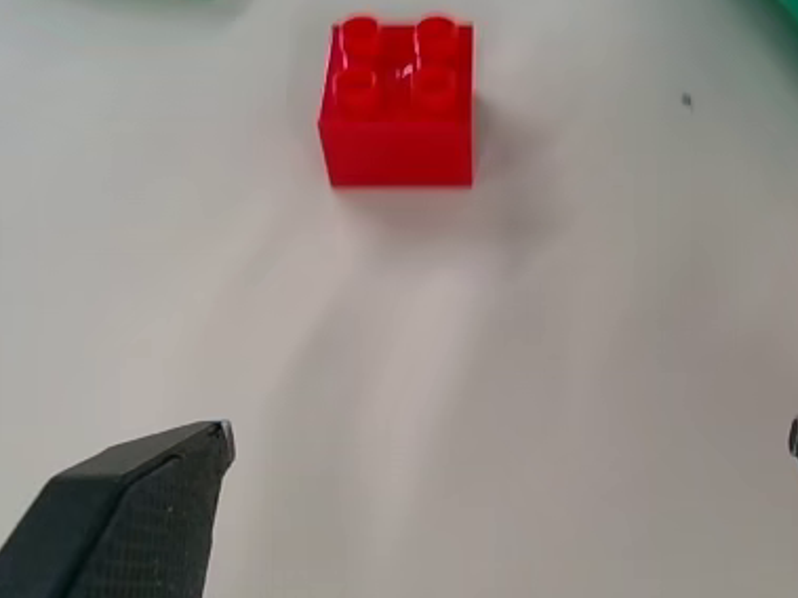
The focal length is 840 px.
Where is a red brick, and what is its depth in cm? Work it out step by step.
Location: (399, 97)
Edge pixels: (394, 23), (397, 185)
Size in pixels = sqrt((397 - 394)^2 + (185 - 23)^2) = 162 px
True size: about 3.7 cm
Depth = focal length * true size / size in pixels = 840 * 3.7 / 162 = 19.2 cm
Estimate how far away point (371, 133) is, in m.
0.180
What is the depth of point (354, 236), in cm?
18.9
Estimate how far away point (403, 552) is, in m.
0.151
